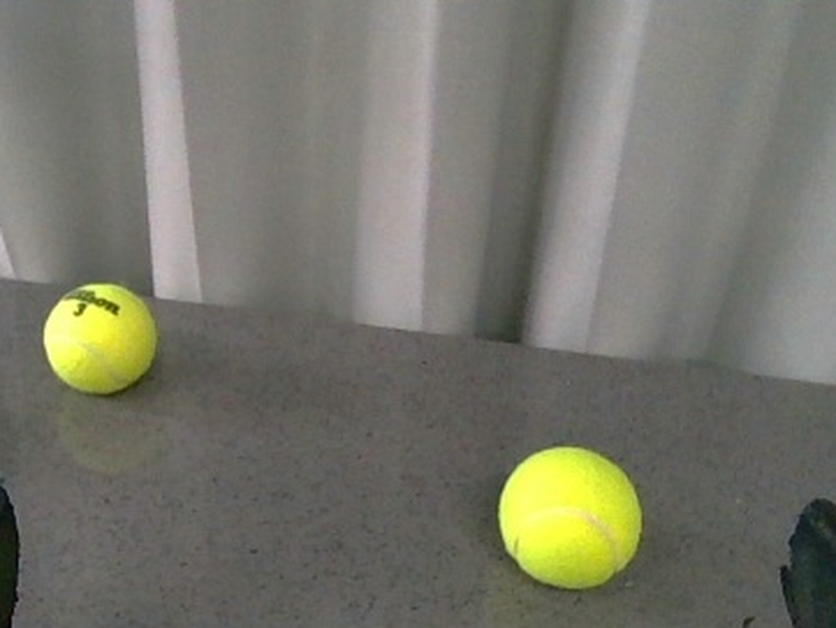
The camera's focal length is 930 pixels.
[request] From this photo, how wide is the yellow tennis ball at (570, 508)? Reply in plain English.
[reply] 6.6 centimetres or so.
